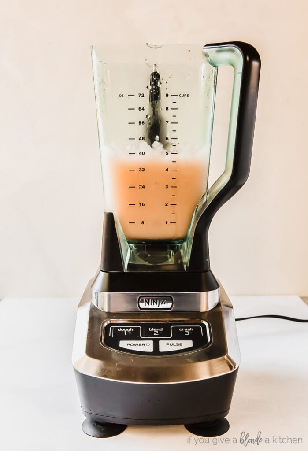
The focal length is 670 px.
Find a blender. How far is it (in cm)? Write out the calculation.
Location: (161, 239)
Edge pixels: (148, 423), (175, 44)
Size in pixels = √((175 - 148)² + (423 - 44)²) = 380 px
Actual size ≈ 42.1 cm
Depth = focal length · actual size / size in pixels = 670 · 42.1 / 380 = 74.2 cm
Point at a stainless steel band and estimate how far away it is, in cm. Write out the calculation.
Location: (135, 297)
Edge pixels: (92, 301), (218, 301)
Size in pixels = 218 - 92 = 126 px
Actual size ≈ 13.9 cm
Depth = focal length · actual size / size in pixels = 670 · 13.9 / 126 = 73.9 cm
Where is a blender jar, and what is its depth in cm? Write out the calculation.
Location: (154, 146)
Edge pixels: (153, 45), (156, 269)
Size in pixels = √((156 - 153)² + (269 - 45)²) = 224 px
Actual size ≈ 25.4 cm
Depth = focal length · actual size / size in pixels = 670 · 25.4 / 224 = 76.0 cm
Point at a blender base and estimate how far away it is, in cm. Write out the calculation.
Location: (155, 374)
Edge pixels: (76, 373), (236, 373)
Size in pixels = 236 - 76 = 160 px
Actual size ≈ 16.7 cm
Depth = focal length · actual size / size in pixels = 670 · 16.7 / 160 = 69.9 cm
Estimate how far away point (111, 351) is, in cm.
69.4
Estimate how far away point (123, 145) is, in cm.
75.7
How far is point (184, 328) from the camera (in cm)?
71.3
